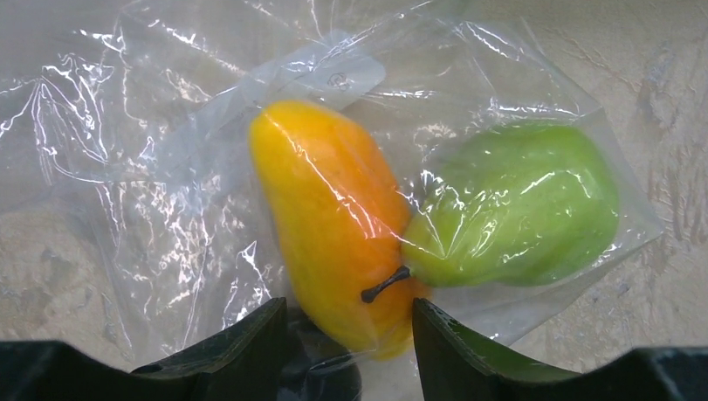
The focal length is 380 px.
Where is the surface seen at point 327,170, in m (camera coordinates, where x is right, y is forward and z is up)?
(-0.009, 0.135, 0.010)

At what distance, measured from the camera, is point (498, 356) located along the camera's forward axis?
0.080 m

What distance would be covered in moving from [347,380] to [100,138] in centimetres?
16.9

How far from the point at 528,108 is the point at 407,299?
130 mm

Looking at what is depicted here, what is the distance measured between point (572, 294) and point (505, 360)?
15.9cm

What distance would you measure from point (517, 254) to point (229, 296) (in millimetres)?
139

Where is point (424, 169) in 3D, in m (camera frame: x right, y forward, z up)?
(0.036, 0.195, 0.016)

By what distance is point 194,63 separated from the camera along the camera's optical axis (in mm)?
186

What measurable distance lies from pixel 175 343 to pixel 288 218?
0.354ft

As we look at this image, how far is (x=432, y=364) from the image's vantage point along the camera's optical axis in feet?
0.329

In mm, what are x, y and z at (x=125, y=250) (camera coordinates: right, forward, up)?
(-114, 187, -25)

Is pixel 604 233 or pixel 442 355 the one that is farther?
pixel 604 233

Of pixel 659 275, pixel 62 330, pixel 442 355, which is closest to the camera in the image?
pixel 442 355

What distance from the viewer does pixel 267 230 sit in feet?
0.629

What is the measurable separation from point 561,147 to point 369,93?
0.094 meters

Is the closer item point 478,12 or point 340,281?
point 340,281

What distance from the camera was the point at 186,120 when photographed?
18.7cm

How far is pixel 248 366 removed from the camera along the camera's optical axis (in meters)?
0.083

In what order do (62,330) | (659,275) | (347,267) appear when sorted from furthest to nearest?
1. (659,275)
2. (62,330)
3. (347,267)

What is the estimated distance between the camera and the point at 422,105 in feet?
0.644

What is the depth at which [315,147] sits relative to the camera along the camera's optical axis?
13.8 centimetres

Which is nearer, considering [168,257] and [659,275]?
[168,257]

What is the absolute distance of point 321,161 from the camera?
5.36 inches
